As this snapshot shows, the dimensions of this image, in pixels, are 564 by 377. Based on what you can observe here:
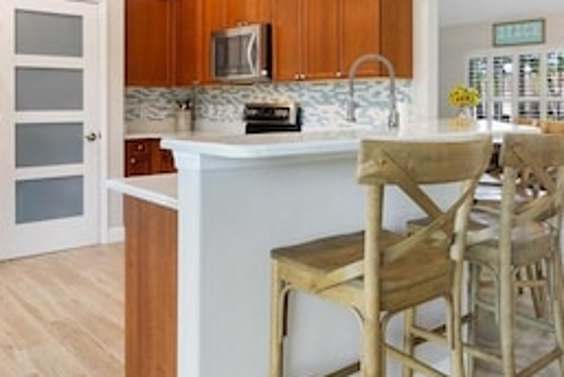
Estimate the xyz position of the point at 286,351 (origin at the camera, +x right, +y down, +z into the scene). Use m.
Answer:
(0.04, 0.50, 1.96)

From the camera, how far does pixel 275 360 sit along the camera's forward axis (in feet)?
5.86

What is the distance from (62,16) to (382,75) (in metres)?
2.71

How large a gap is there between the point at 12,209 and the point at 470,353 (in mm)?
3899

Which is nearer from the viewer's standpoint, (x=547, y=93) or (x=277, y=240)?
(x=277, y=240)

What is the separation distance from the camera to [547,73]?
7.07m

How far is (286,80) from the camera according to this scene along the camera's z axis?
14.6ft

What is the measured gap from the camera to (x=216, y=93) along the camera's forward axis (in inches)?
228

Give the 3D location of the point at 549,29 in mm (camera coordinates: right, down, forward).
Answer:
(3531, -2085, 6919)

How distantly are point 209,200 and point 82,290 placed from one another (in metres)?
2.59

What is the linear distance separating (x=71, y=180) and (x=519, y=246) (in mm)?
4029

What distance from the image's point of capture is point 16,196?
483cm

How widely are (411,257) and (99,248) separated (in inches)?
154

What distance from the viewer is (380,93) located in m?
3.94

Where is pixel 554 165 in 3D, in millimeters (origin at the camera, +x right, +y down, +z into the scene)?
(886, -75, 1762)

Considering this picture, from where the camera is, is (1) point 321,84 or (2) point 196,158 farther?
(1) point 321,84

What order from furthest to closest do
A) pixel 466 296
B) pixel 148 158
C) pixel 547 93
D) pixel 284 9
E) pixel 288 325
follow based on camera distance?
pixel 547 93 → pixel 148 158 → pixel 284 9 → pixel 466 296 → pixel 288 325

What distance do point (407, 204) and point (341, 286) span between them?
2.69 feet

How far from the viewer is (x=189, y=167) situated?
5.52ft

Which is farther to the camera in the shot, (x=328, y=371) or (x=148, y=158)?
(x=148, y=158)

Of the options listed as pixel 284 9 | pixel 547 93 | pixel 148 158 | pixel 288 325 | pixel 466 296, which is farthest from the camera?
pixel 547 93

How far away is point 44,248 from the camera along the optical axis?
4981 mm

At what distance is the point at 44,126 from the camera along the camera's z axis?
192 inches
